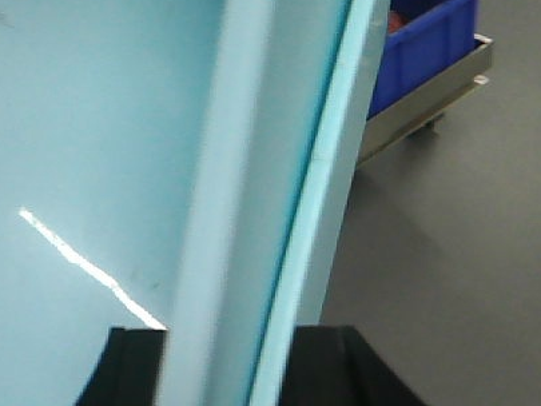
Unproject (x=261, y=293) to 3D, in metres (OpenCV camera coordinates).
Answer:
(-0.001, 0.014, 0.102)

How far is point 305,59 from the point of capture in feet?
0.339

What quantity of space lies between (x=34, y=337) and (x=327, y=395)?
5.63 inches

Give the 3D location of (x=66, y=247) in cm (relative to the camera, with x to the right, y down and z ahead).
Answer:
(-6.5, 1.4, 20.6)

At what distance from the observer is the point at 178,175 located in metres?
0.207

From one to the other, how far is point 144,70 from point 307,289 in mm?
112

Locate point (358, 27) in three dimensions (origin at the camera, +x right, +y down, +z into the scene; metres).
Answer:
(0.017, -0.034, 0.127)

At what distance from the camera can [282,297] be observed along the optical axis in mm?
108

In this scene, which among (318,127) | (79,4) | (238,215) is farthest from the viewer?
(79,4)

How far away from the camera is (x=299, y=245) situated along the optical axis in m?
0.115

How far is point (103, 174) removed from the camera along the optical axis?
0.675 ft

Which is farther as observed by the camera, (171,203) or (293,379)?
(171,203)

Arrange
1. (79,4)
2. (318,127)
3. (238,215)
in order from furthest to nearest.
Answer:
(79,4) → (318,127) → (238,215)

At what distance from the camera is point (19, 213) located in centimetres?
20.6

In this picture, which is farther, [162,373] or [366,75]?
[366,75]

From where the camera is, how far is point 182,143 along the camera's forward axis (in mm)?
207

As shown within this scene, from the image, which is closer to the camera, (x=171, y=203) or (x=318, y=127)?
(x=318, y=127)

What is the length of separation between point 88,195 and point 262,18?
0.141 metres

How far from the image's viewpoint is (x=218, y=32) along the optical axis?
20.7 centimetres

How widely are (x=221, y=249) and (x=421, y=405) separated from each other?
0.111 feet

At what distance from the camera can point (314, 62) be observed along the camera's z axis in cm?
11.0

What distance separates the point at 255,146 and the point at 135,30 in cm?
13.7

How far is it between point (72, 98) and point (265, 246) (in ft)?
0.421
